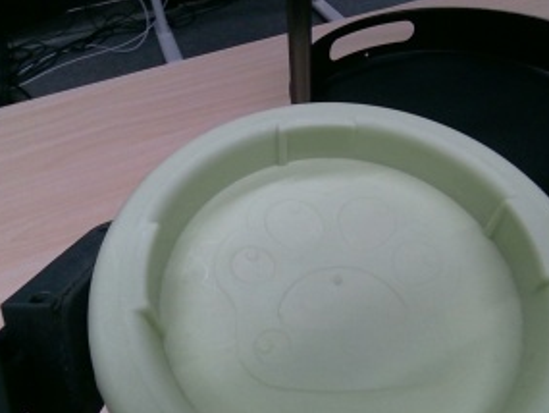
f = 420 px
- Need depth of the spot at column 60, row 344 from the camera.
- The spot at column 60, row 344 is at a depth of 6 centimetres.
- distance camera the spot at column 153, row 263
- The distance between the lens and the spot at column 153, row 263 is 7 centimetres.
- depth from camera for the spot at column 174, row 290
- The spot at column 174, row 290 lies at roughly 8 centimetres from the camera.
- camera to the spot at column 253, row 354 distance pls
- From where the picture was taken, the spot at column 253, row 354 is about 7 centimetres away.
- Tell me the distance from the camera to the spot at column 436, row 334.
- The camera's distance to the spot at column 436, row 334 comes out to 7 centimetres.
